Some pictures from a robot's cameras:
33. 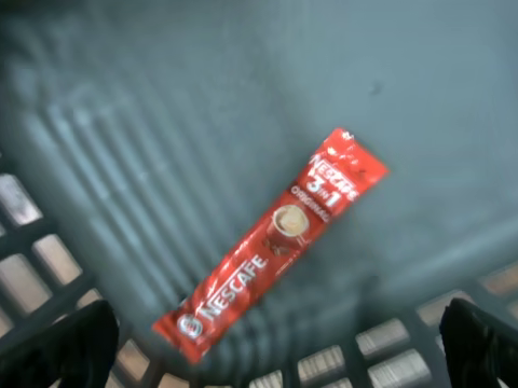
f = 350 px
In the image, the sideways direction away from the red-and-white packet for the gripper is left.
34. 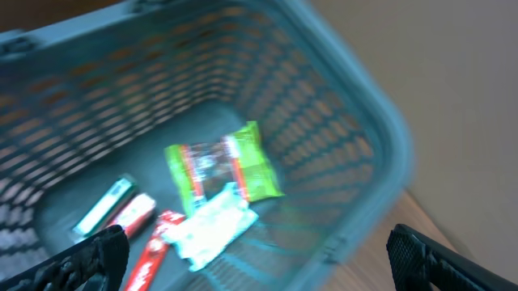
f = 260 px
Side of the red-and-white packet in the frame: left.
